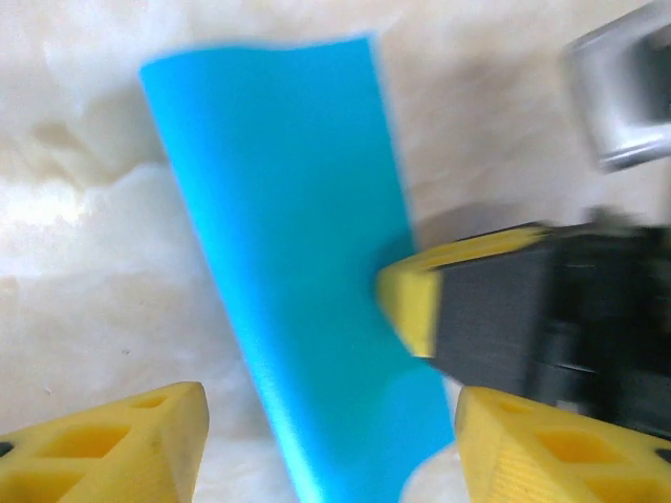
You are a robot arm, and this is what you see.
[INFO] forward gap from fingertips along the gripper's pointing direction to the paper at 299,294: 65 mm
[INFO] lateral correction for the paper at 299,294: left
